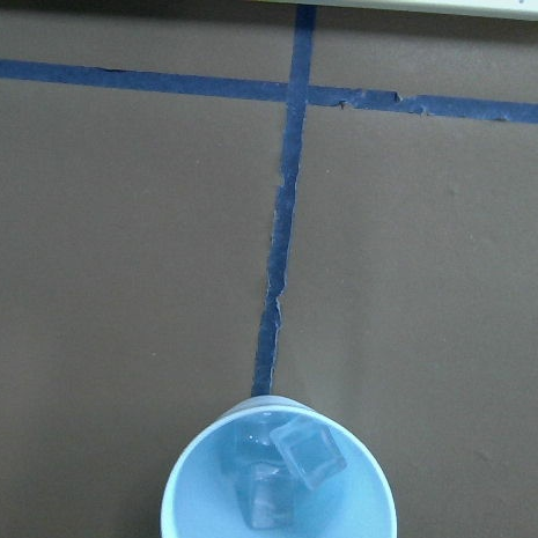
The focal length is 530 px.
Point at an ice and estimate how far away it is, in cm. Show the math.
Location: (302, 457)
Opposite edges: (292, 421), (327, 479)
Size in pixels = √((327 − 292)² + (479 − 421)²) = 68 px
Physical size ≈ 2.9 cm
Depth = focal length × physical size ÷ size in pixels = 530 × 2.9 ÷ 68 = 22.6 cm
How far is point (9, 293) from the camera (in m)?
0.271
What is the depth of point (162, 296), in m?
0.264
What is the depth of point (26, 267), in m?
0.271
